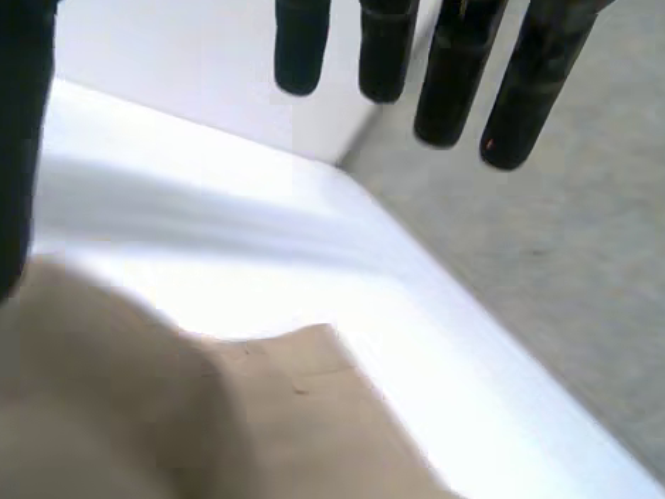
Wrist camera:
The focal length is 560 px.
Please report the distance between the lens and the surface at (x=519, y=284).
Answer: Around 74 cm.
Camera distance of the surface at (x=350, y=19)?
Answer: Around 75 cm.
Is the distance from the camera to the surface at (x=156, y=149) greater than the distance to the grey floor located at (x=604, y=291)?
Answer: No.
camera to the surface at (x=142, y=21) distance pls
Answer: Around 61 cm.
Straight-line distance, the surface at (x=156, y=149) to the surface at (x=112, y=226)?
Answer: Around 17 cm.
What's the as-the-crow-flies distance from the surface at (x=350, y=19) to the grey floor located at (x=604, y=291)?
Answer: Around 46 cm.
what's the real distance the surface at (x=142, y=21) to the surface at (x=301, y=126)
Answer: Around 28 cm.
Need the closer of the surface at (x=301, y=126) and the surface at (x=95, y=29) to the camera.
Answer: The surface at (x=95, y=29).
